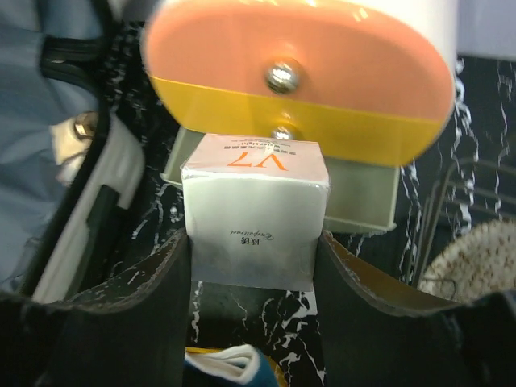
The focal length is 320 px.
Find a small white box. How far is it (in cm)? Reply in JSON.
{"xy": [255, 218], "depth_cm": 12.0}
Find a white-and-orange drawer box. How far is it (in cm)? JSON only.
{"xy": [298, 72], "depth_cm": 19.6}
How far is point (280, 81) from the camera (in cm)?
19.9
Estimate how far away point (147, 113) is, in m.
0.440
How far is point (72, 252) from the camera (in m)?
0.306
